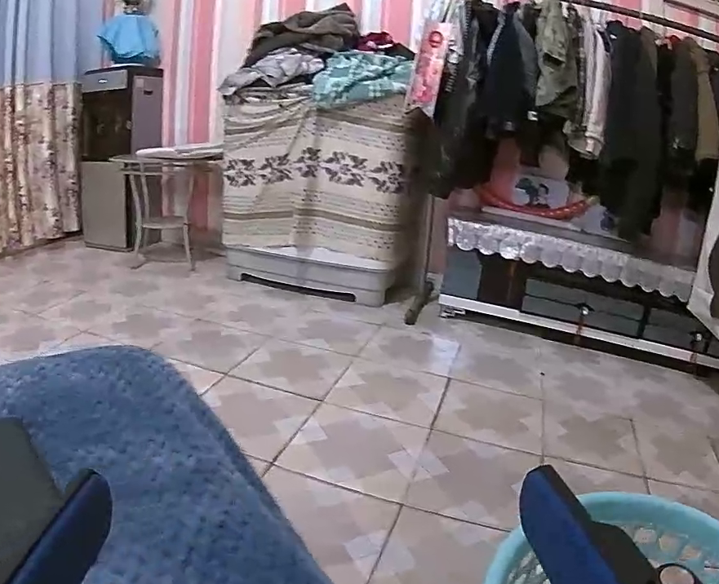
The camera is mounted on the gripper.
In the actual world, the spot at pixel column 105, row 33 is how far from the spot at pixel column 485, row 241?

It comes to 2.28 m.

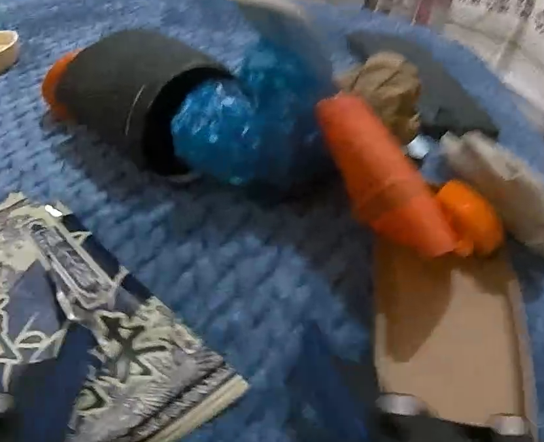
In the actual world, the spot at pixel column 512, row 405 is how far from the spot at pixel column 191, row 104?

It comes to 0.17 m.

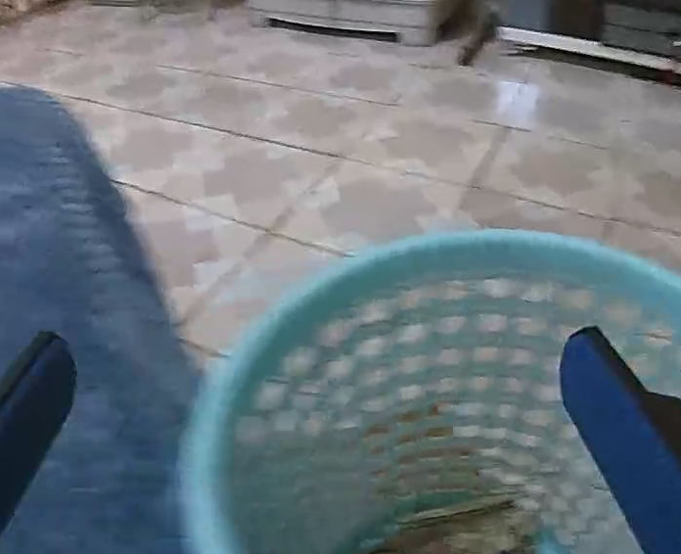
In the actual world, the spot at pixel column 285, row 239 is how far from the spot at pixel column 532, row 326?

It comes to 0.84 m.

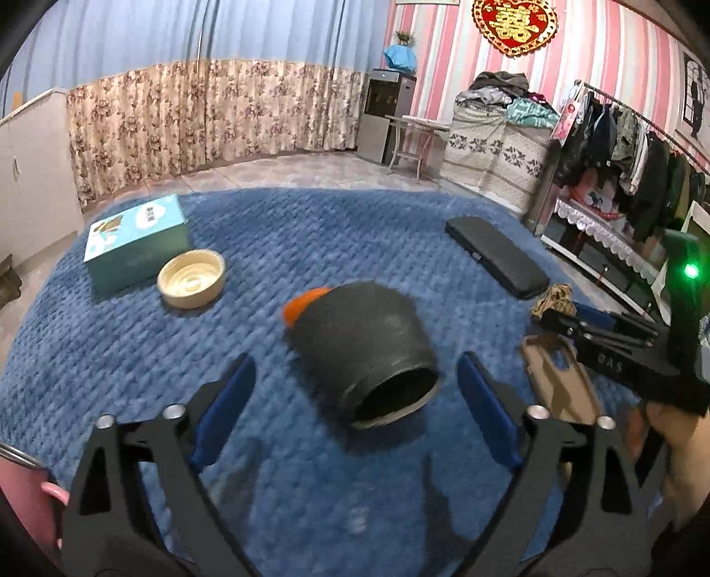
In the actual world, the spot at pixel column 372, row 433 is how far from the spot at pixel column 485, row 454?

It comes to 0.08 m.

